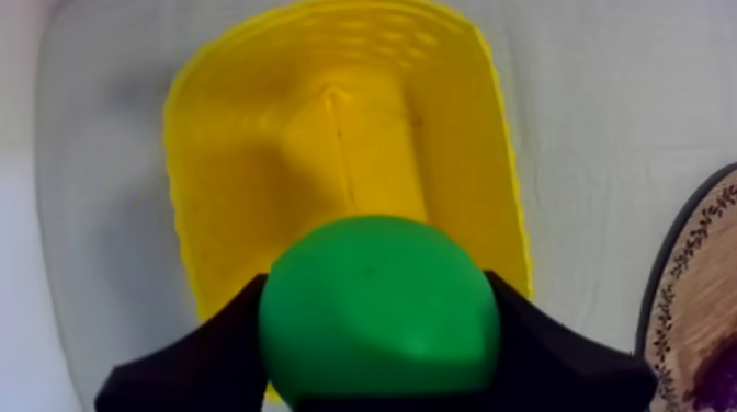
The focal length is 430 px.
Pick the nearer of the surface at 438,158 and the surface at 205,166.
the surface at 205,166
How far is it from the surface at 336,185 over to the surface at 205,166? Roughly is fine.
0.11 meters
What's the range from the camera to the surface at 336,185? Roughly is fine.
0.33 meters
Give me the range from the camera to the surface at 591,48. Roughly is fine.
0.32 meters
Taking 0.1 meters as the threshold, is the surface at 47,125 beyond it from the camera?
yes
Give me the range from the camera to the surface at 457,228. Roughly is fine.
0.30 meters
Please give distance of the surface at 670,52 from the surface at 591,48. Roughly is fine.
0.10 meters
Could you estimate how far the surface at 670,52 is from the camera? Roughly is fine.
0.32 meters
